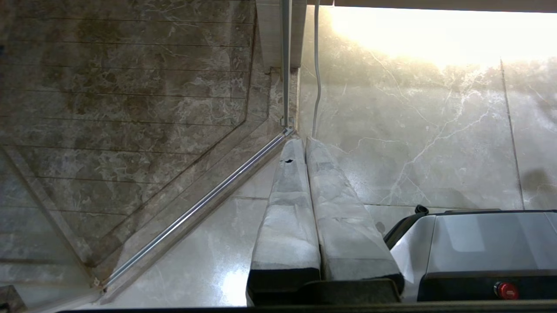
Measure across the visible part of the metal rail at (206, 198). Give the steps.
Actual span: about 53.3 cm
Edges: (104, 284), (291, 128)
Span in pixels = sqrt((291 - 104)^2 + (284 - 128)^2) = 244 px
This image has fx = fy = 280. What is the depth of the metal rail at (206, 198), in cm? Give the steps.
Depth = focal length * actual span / span in pixels = 280 * 53.3 / 244 = 61.2 cm
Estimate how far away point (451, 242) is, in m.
0.421
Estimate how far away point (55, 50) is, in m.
0.781
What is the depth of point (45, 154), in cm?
69.7
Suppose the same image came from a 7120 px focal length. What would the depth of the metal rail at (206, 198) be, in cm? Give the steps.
Depth = focal length * actual span / span in pixels = 7120 * 53.3 / 244 = 1555.3 cm
